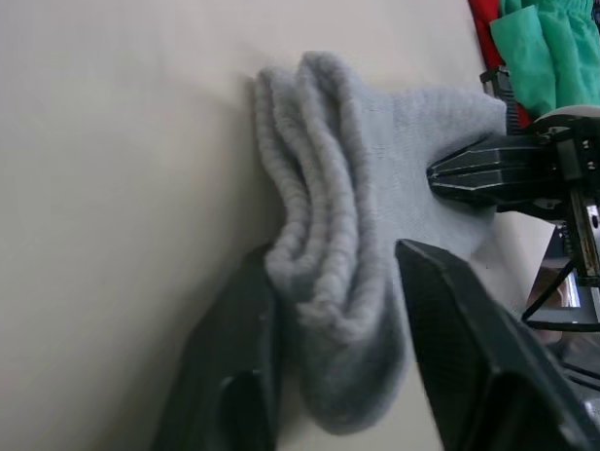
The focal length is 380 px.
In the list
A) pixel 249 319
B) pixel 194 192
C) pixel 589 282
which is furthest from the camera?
pixel 589 282

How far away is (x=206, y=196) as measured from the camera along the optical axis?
87mm

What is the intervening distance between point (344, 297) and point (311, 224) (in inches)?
0.66

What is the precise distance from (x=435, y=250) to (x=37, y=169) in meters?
0.076

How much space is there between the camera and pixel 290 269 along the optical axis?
7.0 cm

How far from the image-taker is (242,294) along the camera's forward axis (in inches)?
2.57

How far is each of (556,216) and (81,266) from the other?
222 mm

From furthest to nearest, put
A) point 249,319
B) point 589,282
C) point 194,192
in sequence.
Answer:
point 589,282 > point 194,192 > point 249,319

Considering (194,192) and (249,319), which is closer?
(249,319)

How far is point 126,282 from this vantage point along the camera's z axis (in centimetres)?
7.2

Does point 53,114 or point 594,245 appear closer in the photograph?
point 53,114

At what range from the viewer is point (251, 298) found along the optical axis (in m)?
0.064

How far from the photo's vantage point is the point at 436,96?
0.146 metres

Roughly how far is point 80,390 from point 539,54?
44.1 centimetres

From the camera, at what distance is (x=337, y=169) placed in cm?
8.1

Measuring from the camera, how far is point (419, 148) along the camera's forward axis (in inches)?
5.71

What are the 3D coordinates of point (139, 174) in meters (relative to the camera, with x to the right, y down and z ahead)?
(-0.033, -0.010, 0.077)

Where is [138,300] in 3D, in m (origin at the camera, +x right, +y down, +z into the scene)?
(-0.031, 0.014, 0.073)

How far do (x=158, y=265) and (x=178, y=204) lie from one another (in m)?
0.014

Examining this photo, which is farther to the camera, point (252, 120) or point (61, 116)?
point (252, 120)

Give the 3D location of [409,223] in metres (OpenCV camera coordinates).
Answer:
(0.039, -0.001, 0.136)

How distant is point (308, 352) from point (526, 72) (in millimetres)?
394

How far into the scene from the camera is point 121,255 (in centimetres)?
7.2
